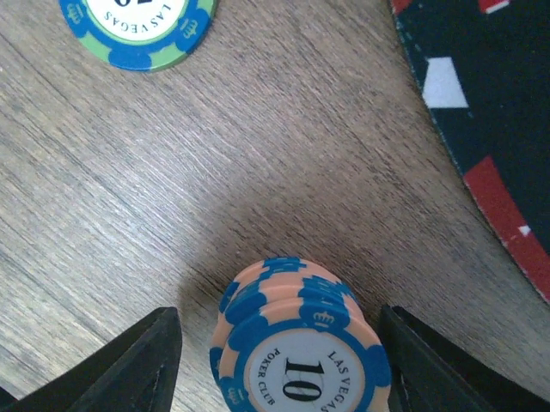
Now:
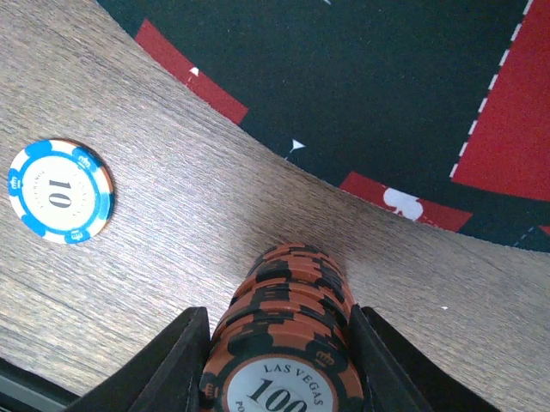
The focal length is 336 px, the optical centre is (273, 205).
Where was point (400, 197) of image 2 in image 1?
out of view
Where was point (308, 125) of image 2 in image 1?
out of view
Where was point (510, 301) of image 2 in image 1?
out of view
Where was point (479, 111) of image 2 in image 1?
out of view
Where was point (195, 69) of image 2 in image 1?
[525, 228]
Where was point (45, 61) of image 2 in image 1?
[329, 167]
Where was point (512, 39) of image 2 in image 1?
out of view
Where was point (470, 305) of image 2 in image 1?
out of view
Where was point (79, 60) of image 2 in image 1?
[374, 177]
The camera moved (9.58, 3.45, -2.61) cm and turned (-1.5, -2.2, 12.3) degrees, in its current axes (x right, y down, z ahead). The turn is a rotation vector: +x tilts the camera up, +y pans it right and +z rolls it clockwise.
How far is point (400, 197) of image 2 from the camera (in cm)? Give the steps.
In image 1: out of view, so can't triangulate
Depth ≈ 11.8 cm
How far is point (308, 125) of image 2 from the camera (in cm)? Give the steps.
In image 1: out of view, so can't triangulate
Depth ≈ 11.4 cm
